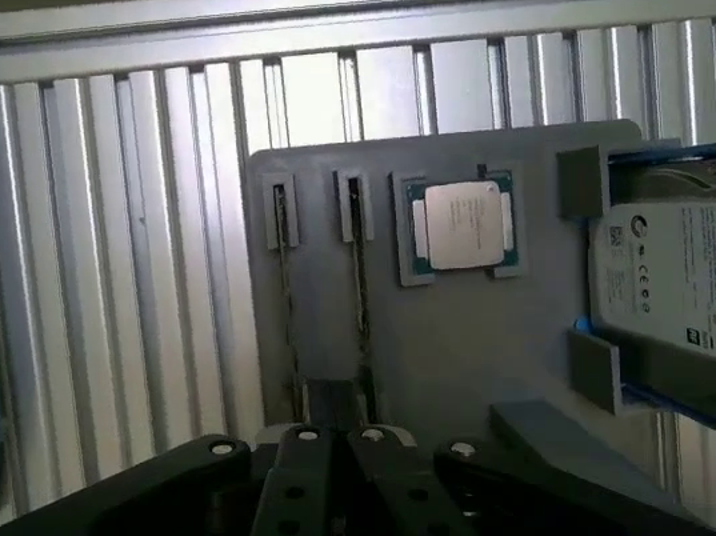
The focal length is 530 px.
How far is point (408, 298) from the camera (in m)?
0.274
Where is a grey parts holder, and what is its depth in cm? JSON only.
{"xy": [466, 342], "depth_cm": 27.5}
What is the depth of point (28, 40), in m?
0.281
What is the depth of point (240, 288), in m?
0.281
